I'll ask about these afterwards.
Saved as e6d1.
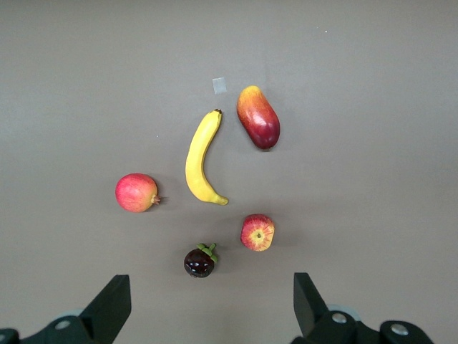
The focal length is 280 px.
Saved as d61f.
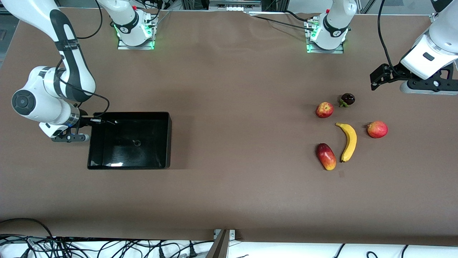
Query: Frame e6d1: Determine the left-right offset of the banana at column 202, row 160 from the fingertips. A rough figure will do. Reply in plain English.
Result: In the left-right direction, the banana at column 202, row 160 is displaced from the claw by 0.05 m to the left.
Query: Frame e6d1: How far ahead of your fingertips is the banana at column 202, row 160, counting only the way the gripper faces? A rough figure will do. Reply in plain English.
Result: Measured along the approach axis, the fingertips are short of the banana at column 202, row 160 by 0.39 m.
